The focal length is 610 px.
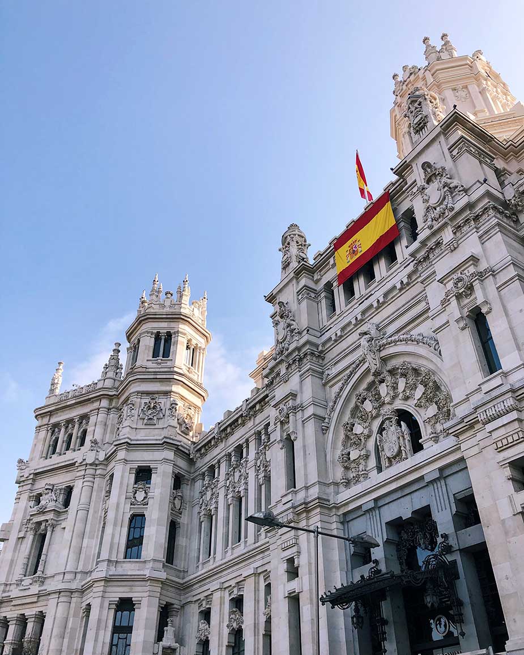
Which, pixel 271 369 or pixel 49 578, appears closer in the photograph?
pixel 271 369

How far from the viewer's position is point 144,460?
1661 inches

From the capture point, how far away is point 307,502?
27094mm

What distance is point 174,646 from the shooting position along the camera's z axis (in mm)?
35594

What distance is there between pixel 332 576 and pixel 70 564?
22.6m

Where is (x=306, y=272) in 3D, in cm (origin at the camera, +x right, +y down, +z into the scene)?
(259, -320, 3566)

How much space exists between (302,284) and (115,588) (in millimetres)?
21356

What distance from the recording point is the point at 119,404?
4853 centimetres

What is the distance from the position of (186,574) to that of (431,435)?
22448 mm

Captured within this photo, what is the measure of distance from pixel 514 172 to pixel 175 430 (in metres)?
28.0

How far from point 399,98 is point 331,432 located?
35.2 metres

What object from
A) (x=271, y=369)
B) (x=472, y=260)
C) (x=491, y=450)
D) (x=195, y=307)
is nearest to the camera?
(x=491, y=450)

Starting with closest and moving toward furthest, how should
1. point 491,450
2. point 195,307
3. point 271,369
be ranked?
point 491,450
point 271,369
point 195,307

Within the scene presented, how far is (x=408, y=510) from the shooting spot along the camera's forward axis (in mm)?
23688

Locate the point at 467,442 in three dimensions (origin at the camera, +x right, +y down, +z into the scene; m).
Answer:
(6.87, 3.84, 20.41)

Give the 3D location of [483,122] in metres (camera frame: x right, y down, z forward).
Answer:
(14.75, -13.67, 40.53)

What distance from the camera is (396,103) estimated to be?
53.2 metres

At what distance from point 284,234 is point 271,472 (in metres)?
15.5

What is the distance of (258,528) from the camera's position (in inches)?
1350

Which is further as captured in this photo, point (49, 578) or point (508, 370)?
point (49, 578)

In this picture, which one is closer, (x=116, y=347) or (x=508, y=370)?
(x=508, y=370)

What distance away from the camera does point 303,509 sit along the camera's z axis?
89.1 feet

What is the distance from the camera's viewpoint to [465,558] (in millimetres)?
20766
